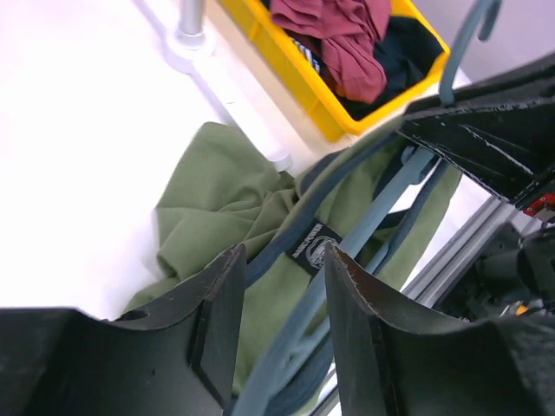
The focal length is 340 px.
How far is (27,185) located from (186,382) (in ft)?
1.071

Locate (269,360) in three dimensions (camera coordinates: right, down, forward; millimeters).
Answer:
(-6, 78, 172)

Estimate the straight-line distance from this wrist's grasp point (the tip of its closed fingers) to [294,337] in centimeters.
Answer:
5.1

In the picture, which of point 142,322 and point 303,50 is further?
point 303,50

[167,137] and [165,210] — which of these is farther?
[167,137]

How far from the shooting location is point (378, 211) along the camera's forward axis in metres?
0.184

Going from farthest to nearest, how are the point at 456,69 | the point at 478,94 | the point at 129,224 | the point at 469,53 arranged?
the point at 469,53 → the point at 129,224 → the point at 478,94 → the point at 456,69

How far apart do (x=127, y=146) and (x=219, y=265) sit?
284 mm

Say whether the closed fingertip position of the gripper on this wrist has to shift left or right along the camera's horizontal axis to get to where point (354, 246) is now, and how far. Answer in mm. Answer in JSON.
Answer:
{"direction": "right", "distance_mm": 36}

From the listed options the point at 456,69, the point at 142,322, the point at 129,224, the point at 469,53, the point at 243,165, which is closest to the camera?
the point at 142,322

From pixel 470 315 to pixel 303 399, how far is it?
0.282 metres

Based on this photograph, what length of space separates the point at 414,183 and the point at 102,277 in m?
0.272

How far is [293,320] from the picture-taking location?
0.171 meters

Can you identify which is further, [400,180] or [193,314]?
[400,180]

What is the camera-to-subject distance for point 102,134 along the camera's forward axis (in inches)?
13.52

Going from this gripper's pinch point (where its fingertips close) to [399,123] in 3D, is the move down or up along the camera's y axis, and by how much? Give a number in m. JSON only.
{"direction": "up", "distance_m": 0.073}

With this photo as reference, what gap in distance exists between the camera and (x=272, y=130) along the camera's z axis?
41.4cm

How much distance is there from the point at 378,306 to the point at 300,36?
37.5 centimetres

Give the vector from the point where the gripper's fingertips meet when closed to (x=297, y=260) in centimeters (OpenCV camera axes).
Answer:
(1.2, 2.2, 11.8)

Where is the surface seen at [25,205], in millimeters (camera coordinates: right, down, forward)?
(-230, -2, 300)

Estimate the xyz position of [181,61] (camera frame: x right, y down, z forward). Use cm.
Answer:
(-11.5, -16.8, 38.5)

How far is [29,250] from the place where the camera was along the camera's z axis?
290 millimetres

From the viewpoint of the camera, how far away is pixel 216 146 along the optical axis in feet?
1.188

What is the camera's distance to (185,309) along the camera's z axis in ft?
0.258

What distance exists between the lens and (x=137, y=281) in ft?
1.021

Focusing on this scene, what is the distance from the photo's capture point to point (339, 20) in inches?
15.36

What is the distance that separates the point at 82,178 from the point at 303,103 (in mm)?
266
